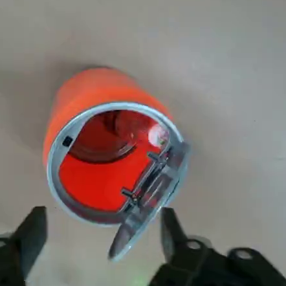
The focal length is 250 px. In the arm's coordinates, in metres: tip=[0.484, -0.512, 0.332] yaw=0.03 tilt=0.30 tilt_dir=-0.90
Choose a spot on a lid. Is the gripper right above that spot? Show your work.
Lid: at (149, 195)
Going straight down, the gripper lands at: (82, 97)
Offset right in the picture: about 0.061 m
Offset up in the picture: about -0.064 m
Picture right, in the arm's axes = (cos(yaw), sin(yaw)) = (cos(0.03), sin(0.03)) = (1.000, 0.030)
Picture up, in the arm's axes = (-sin(yaw), cos(yaw)) = (-0.030, 1.000)
Move = offset right * picture right + offset up * picture up = 0.061 * (1.000, 0.030) + (-0.064) * (-0.030, 1.000) = (0.063, -0.062) m
Goal = tip + move = (0.484, -0.512) + (0.063, -0.062) = (0.547, -0.574) m
Distance to move = sqrt(0.063^2 + (-0.062)^2) = 0.088 m
Lined up (within 0.02 m)? 0.088 >= 0.02, so no
